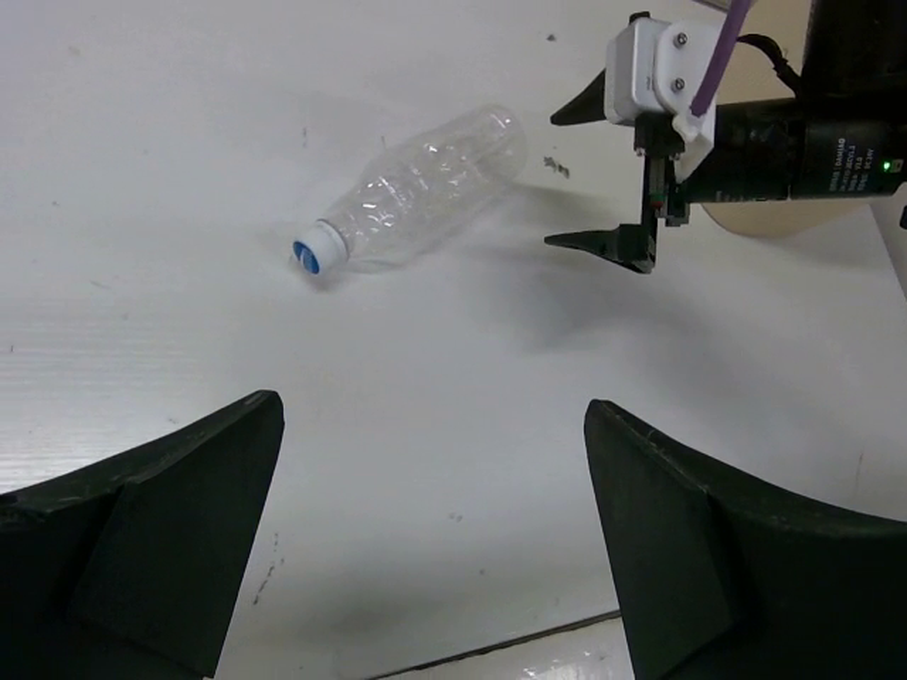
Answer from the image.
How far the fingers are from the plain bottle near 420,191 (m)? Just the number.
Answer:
0.290
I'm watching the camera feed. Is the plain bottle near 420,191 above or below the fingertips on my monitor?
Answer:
above
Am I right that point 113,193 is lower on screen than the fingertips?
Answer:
no
